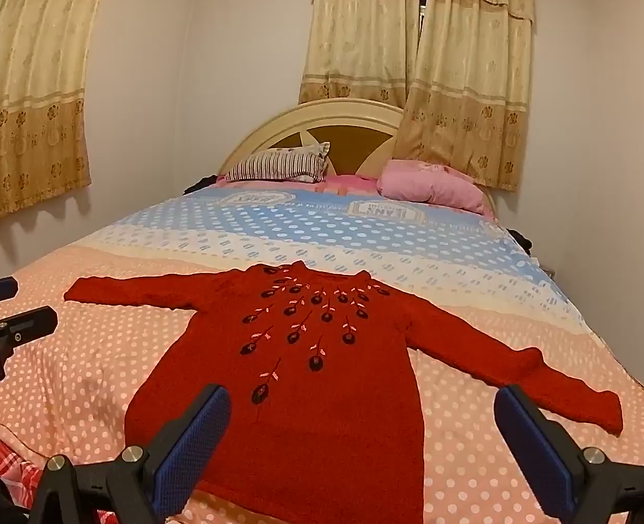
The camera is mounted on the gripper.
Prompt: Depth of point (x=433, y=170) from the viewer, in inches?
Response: Looks like 67.7 inches.

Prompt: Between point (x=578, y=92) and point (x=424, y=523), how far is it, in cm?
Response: Roughly 246.3 centimeters.

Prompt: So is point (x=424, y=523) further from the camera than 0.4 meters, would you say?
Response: No

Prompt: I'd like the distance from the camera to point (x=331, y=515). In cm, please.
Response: Roughly 22.0 centimeters.

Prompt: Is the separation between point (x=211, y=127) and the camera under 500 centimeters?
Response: Yes

